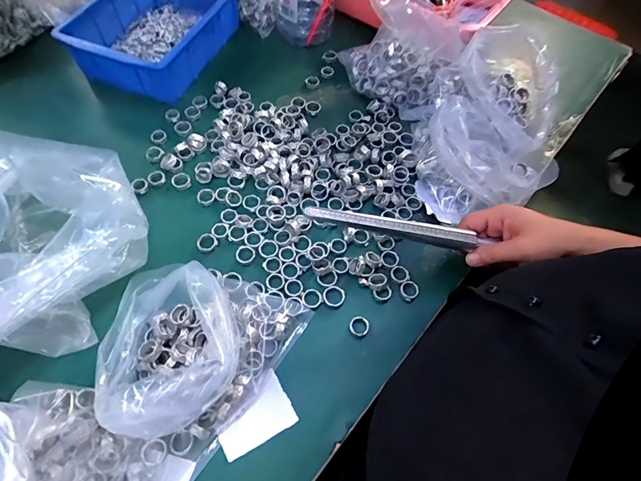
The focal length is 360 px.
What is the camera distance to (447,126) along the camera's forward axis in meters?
0.458

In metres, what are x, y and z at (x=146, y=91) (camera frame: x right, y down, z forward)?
(-0.258, -0.219, 0.539)

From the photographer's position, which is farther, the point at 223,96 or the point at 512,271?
the point at 223,96

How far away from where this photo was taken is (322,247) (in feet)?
1.415

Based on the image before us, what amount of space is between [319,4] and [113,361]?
61.3 cm

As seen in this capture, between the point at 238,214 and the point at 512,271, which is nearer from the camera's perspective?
the point at 512,271

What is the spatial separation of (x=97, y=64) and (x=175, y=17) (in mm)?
170

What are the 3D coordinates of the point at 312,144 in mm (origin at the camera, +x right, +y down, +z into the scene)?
(-12, -133, 506)

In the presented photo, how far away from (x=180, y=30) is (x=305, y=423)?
60.4 centimetres

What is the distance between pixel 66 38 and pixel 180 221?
0.995 ft

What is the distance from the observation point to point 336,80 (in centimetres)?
59.0

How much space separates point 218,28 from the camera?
0.572m

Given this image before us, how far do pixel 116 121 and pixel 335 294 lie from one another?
41.5cm

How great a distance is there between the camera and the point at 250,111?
536 millimetres

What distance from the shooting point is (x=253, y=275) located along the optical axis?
0.417 metres

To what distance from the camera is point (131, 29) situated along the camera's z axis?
593mm

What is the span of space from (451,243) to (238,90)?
38.3cm

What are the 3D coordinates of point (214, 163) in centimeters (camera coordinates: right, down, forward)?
(-14.0, -10.1, 48.0)

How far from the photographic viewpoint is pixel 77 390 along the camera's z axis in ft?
1.126

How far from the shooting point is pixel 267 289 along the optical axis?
0.404 meters

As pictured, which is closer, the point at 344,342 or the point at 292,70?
the point at 344,342

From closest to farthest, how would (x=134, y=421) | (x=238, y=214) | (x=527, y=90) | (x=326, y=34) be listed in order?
(x=134, y=421)
(x=238, y=214)
(x=527, y=90)
(x=326, y=34)

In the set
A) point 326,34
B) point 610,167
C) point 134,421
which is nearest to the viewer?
point 134,421
